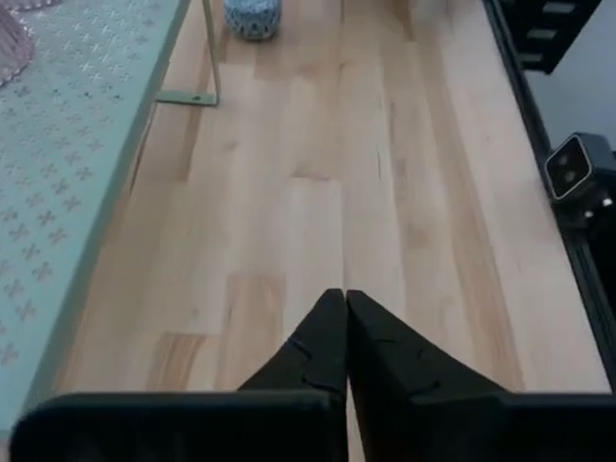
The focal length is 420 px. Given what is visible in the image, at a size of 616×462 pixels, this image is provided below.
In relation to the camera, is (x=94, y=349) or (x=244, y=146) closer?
(x=94, y=349)

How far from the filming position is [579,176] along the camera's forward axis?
1.245 feet

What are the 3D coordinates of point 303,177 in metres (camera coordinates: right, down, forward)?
(-0.005, -0.055, 0.431)

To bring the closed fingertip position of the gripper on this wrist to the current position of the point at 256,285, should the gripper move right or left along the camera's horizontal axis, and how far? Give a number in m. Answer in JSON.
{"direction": "left", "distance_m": 0.054}

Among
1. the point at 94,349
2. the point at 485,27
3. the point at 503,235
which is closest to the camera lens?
the point at 94,349

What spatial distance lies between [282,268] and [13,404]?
23.2cm

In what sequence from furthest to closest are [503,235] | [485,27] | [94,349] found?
[485,27] > [503,235] > [94,349]

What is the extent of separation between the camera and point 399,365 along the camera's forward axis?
66 millimetres

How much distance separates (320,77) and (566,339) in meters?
0.398

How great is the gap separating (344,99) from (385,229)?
0.633ft

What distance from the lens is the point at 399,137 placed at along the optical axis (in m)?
0.490

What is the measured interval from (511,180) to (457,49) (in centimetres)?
25.7

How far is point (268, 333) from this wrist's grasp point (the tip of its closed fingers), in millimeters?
236

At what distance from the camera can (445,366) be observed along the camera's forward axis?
66 mm

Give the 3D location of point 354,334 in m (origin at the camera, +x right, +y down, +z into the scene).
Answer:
(0.009, 0.021, 0.084)

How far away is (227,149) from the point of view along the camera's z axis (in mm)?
436

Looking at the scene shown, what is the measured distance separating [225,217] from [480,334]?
25.2cm

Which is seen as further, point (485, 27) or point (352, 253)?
point (485, 27)

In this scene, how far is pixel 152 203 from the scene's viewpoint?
1.258 feet

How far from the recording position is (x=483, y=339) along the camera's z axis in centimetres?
36.0

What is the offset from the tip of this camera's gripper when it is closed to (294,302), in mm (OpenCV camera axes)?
(-21, 40, 243)

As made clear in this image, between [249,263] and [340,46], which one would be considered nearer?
[249,263]

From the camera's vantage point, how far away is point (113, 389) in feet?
0.953

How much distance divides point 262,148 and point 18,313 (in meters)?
0.306

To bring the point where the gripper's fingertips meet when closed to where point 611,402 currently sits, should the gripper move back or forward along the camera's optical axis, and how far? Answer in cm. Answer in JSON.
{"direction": "back", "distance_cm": 7.4}

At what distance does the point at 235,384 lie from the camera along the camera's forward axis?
0.307 metres

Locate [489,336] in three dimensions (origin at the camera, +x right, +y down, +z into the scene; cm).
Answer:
(16.0, 9.3, 36.3)
